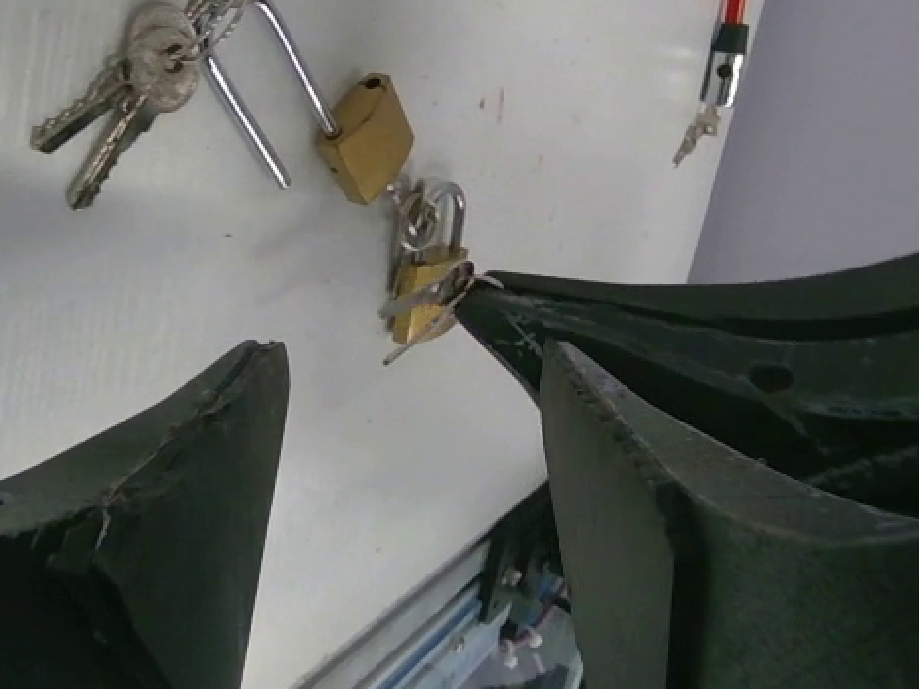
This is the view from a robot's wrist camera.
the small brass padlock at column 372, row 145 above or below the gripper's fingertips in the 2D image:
Above
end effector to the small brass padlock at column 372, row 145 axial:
8.6 cm
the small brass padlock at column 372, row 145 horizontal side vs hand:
Left
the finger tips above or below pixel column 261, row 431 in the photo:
Above
